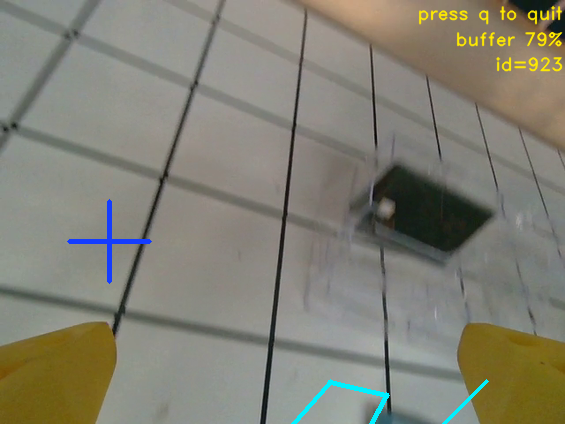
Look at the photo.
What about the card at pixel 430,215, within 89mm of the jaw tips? No
